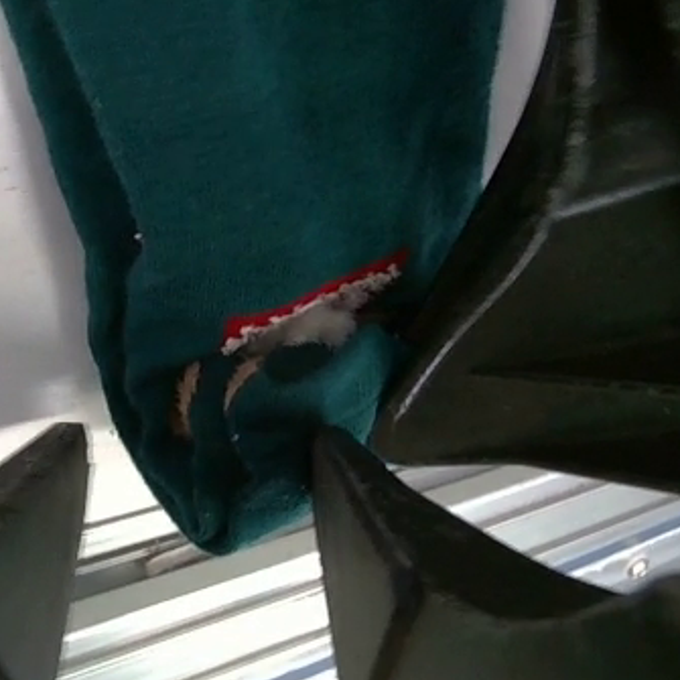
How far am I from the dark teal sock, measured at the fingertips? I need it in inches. Looks like 2.8 inches.
